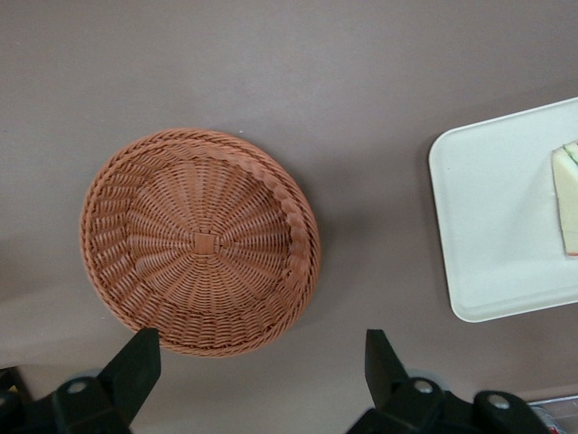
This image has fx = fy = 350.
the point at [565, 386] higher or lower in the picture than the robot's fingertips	lower
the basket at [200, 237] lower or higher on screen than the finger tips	higher
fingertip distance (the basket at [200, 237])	0.312 m
